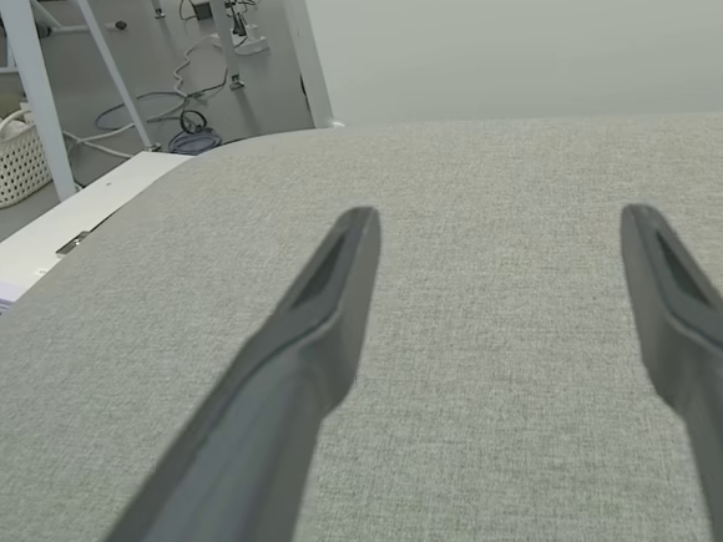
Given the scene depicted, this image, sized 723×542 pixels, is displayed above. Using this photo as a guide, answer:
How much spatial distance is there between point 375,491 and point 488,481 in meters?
0.041

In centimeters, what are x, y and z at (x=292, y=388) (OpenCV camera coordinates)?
(-0.8, 1.4, 7.7)

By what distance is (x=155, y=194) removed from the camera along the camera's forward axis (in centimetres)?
49.6

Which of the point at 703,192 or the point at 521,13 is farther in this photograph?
the point at 521,13

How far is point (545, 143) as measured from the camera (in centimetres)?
39.7

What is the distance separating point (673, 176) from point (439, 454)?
0.220 m

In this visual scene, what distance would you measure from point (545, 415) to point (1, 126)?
132.9cm

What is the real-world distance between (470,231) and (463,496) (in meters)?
0.152

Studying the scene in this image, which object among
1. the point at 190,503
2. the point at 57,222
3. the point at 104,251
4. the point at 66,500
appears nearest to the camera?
the point at 190,503

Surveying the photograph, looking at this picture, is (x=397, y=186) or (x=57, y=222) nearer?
(x=397, y=186)

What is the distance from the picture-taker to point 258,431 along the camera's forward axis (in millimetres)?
72

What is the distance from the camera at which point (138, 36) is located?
2.319m

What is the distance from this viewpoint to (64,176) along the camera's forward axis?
46.16 inches

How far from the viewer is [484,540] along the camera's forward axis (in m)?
0.211

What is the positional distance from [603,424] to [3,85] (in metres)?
2.288

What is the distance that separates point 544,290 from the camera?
0.929 ft

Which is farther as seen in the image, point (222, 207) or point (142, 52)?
point (142, 52)

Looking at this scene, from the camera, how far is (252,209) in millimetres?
416

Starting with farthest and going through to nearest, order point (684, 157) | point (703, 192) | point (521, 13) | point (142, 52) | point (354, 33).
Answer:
point (142, 52), point (354, 33), point (521, 13), point (684, 157), point (703, 192)

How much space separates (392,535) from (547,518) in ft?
0.176

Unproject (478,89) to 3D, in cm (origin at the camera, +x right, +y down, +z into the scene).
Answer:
(13.7, -21.7, 69.6)

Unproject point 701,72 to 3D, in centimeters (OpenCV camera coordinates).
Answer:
(37.2, -21.6, 59.5)

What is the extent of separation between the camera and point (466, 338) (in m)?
0.275
